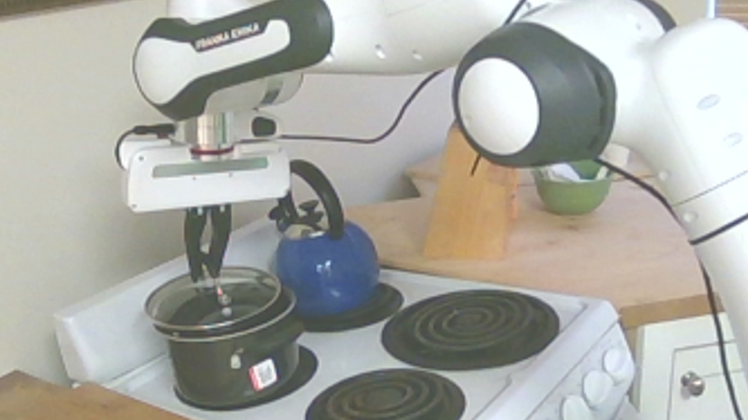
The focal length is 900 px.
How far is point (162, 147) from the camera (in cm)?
101.0
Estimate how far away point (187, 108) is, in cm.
86.8
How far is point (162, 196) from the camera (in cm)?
102.9
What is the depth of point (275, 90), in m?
0.932
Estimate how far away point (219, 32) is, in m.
0.809
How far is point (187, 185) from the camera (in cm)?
103.8
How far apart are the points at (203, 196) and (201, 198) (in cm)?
0.4
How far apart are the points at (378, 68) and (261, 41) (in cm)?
10.5
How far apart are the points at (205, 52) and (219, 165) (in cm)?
23.8
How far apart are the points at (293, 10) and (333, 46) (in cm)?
4.5
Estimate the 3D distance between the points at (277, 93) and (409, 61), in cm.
21.9
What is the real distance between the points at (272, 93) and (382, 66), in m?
0.193
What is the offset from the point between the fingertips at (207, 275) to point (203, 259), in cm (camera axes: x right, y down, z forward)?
-0.1, -1.8, -2.3
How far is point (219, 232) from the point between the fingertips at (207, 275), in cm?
6.0
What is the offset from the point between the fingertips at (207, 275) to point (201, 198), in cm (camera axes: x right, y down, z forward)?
0.3, -8.8, -6.0
